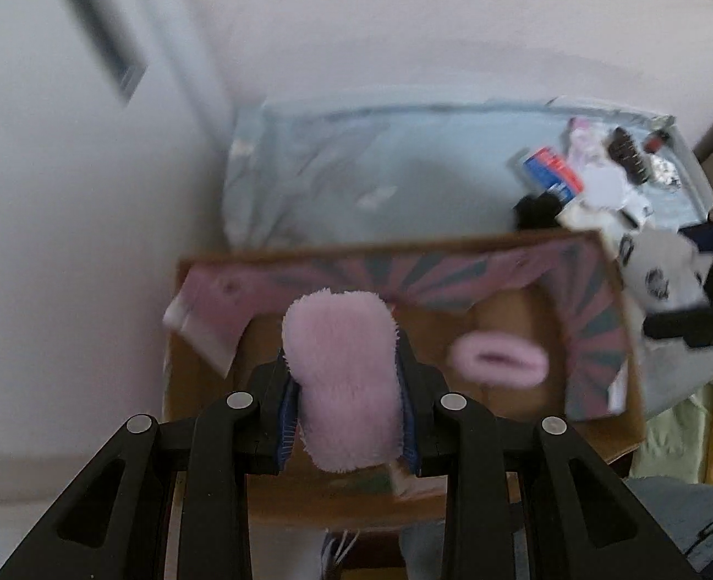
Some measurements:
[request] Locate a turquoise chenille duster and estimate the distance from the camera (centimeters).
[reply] I can't see the turquoise chenille duster here.
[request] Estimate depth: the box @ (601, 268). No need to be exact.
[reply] 21 cm
